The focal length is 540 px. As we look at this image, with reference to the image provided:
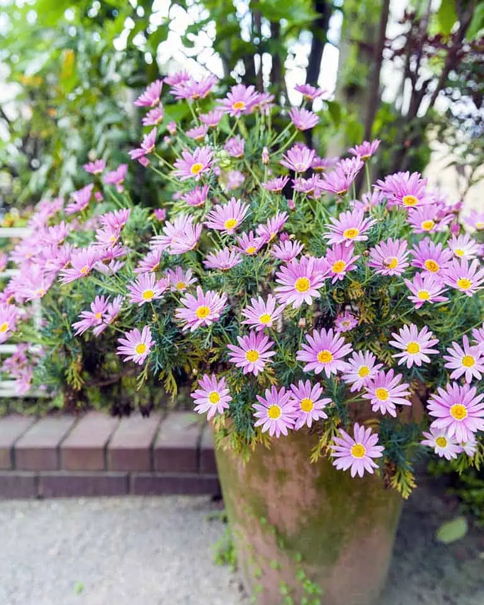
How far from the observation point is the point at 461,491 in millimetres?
1840

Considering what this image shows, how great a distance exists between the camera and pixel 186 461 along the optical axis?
5.95ft

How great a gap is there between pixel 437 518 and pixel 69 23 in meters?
2.08

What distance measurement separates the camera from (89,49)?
6.87ft

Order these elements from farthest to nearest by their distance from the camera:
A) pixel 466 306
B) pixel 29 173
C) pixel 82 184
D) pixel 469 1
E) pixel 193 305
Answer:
1. pixel 29 173
2. pixel 82 184
3. pixel 469 1
4. pixel 466 306
5. pixel 193 305

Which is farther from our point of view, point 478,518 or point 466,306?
point 478,518

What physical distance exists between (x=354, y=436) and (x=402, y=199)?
1.35 ft

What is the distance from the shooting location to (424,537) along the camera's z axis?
1.64 m

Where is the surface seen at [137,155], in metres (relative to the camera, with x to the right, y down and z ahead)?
(-0.21, -0.30, 1.10)

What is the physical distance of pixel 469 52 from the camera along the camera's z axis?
1.61 metres

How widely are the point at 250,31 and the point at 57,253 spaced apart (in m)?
0.96

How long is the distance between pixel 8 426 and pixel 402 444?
1489 mm

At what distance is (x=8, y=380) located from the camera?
7.32 feet

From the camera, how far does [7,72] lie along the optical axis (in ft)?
13.3

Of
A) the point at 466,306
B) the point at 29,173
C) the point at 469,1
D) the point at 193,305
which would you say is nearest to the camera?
the point at 193,305

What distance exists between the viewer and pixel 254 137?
1.18 m

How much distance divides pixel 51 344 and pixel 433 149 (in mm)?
1338

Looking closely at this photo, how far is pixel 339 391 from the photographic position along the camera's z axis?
929 millimetres

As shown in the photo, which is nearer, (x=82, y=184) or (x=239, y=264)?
(x=239, y=264)

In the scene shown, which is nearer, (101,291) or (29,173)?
(101,291)

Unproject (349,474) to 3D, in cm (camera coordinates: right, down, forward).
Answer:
(22, 36, 111)

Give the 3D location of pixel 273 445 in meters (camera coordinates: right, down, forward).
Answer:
(0.07, 0.29, 1.11)

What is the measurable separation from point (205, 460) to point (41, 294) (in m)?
0.97
